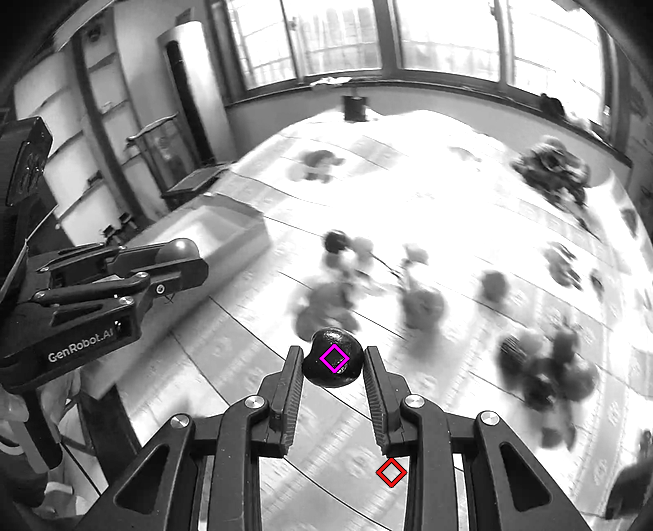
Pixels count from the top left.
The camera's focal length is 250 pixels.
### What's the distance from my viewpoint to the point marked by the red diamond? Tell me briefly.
Maybe 5.0in.

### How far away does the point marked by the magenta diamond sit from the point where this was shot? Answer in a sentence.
It's roughly 4.3in from the lens.

